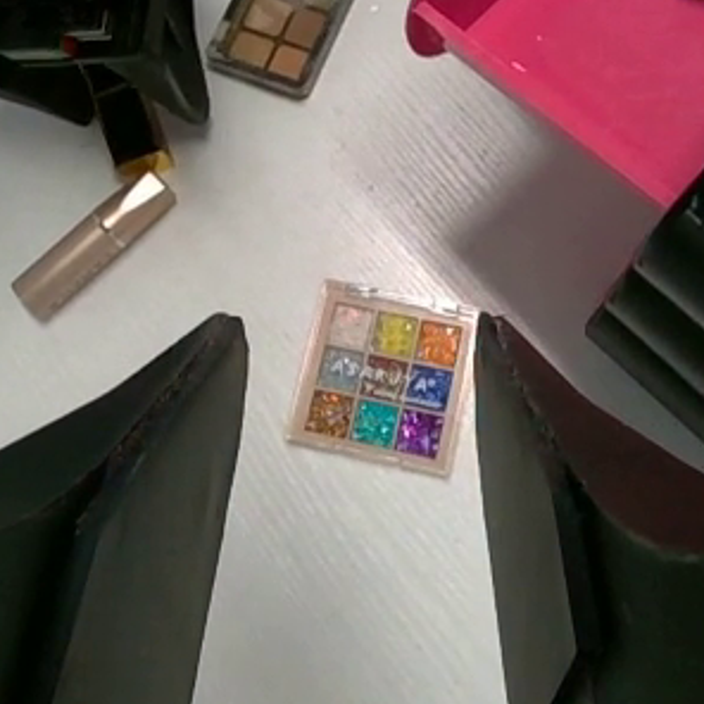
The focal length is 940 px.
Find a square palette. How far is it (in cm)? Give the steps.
Location: (388, 357)
Edges: (367, 458), (403, 298)
Size in the image = √((403 − 367)² + (458 − 298)²) = 164 px
Actual size ≈ 6.9 cm
Distance from the camera = focal length × actual size / size in the image = 940 × 6.9 / 164 = 39.5 cm
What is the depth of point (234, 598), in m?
0.380
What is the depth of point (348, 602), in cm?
37.6
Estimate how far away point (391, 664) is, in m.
0.369
